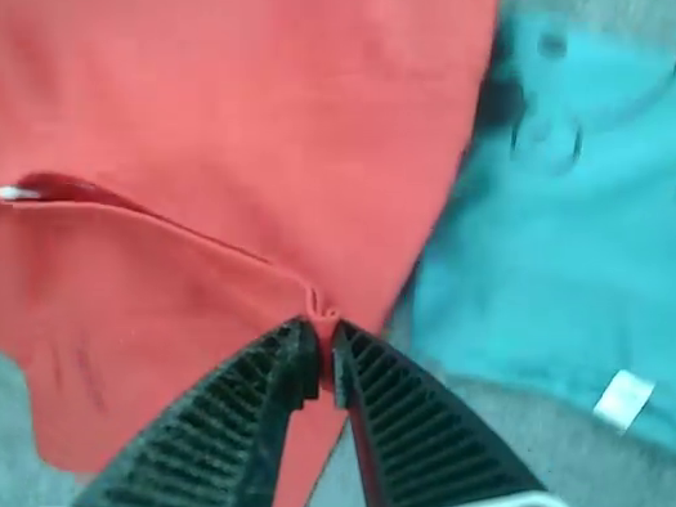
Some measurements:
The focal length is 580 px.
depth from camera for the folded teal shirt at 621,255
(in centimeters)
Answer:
22.2
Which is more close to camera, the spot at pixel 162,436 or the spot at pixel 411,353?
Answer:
spot at pixel 162,436
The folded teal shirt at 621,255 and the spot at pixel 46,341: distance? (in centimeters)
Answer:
21.9
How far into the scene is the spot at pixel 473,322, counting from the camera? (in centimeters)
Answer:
20.8
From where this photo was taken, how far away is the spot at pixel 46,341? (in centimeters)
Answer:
22.1
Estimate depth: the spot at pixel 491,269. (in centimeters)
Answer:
21.1
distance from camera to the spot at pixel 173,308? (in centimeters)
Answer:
21.8
